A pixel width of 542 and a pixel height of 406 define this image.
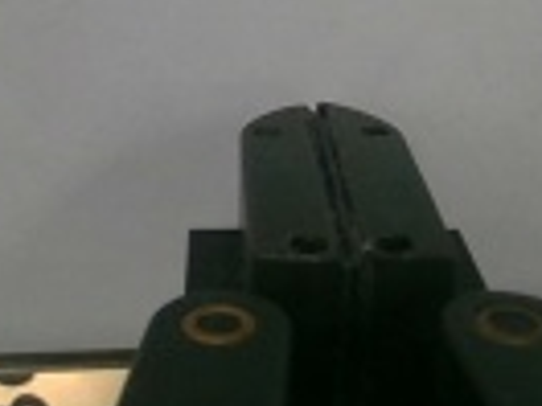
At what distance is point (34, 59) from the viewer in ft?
0.381

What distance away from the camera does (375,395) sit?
0.258 ft

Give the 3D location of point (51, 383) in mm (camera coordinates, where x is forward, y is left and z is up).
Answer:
(91, 22, -18)

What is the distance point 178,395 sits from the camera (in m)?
0.062

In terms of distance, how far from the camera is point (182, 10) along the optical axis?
0.388 ft

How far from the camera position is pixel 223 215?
11.3 centimetres

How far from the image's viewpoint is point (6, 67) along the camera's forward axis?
11.6 centimetres

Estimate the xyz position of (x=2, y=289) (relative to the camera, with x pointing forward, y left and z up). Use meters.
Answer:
(0.110, 0.034, -0.011)

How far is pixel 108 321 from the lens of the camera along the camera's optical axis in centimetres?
11.0

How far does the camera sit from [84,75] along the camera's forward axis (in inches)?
4.56

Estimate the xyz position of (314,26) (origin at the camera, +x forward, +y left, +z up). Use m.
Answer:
(0.119, -0.006, 0.024)

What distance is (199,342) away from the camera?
0.067 m

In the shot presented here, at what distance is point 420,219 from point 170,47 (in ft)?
0.165
